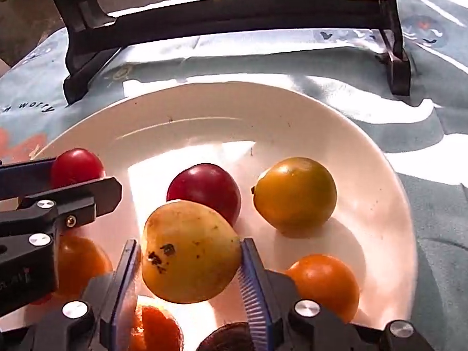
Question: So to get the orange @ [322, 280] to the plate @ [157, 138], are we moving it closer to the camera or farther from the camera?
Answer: farther

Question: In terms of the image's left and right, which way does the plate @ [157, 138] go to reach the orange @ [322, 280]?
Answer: right

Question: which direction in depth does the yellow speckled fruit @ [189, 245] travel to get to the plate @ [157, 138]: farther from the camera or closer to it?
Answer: farther

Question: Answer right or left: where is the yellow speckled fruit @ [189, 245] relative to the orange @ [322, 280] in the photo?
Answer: left

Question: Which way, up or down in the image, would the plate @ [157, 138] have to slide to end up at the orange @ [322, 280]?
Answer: down

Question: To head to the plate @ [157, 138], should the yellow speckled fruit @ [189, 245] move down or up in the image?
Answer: up

